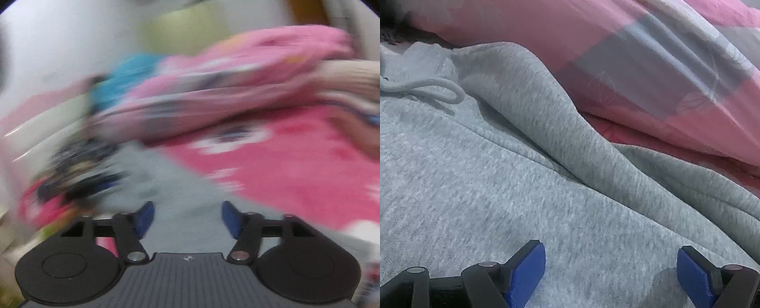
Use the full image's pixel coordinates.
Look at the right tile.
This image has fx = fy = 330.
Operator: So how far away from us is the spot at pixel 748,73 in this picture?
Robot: About 39 centimeters.
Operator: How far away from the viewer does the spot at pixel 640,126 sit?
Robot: About 44 centimeters.
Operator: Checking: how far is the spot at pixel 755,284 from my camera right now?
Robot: About 8 centimeters.
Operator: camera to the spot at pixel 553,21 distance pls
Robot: About 35 centimeters.
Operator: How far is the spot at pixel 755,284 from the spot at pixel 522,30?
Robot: About 35 centimeters.
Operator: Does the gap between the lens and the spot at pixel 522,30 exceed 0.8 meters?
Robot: No.
